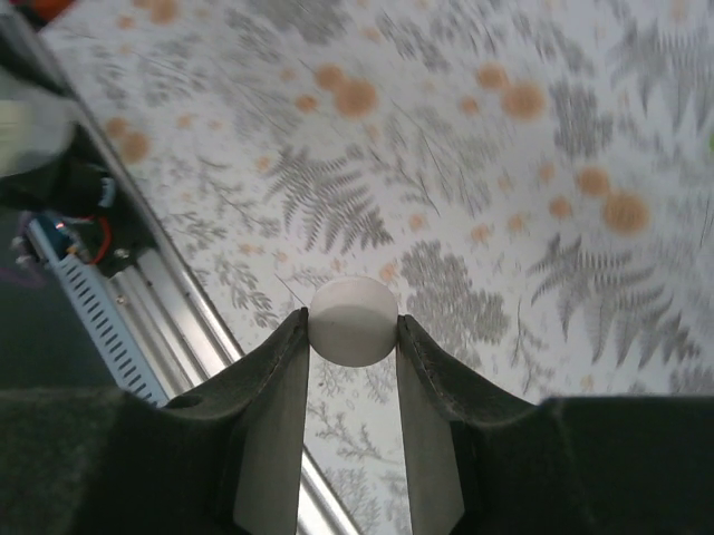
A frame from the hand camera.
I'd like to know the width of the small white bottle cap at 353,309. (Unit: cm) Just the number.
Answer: 2.8
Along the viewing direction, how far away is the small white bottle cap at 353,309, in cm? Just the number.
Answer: 13.4
